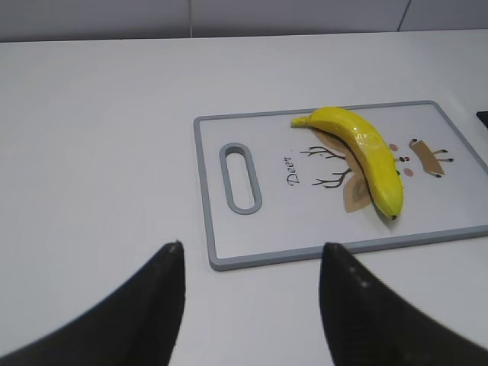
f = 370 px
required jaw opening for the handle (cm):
3.9
